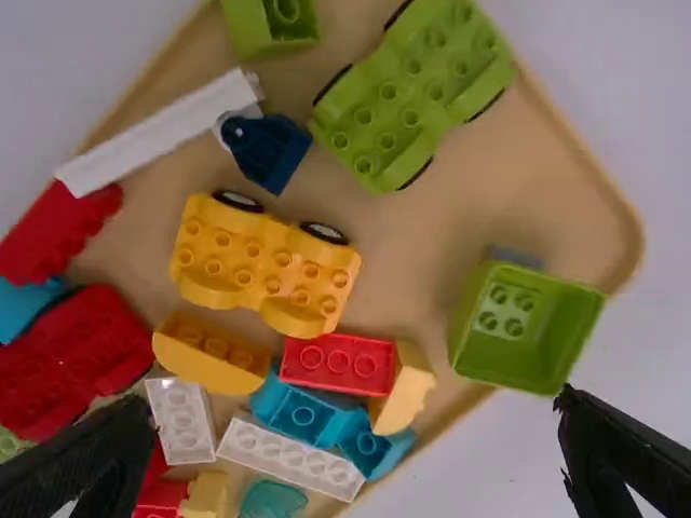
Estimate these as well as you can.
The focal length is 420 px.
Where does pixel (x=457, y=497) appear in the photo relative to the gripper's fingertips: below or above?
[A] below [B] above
[A]
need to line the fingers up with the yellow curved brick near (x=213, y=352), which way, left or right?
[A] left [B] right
[A]
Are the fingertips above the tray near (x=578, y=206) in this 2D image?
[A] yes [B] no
[B]
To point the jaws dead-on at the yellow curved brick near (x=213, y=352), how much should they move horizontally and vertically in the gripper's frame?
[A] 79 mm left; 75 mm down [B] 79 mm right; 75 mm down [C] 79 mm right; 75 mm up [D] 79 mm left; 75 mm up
[A]
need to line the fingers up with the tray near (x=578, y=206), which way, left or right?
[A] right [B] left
[A]
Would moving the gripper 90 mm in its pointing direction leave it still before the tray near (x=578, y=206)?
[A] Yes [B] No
[A]
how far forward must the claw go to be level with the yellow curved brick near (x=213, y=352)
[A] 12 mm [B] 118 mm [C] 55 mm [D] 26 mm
[B]
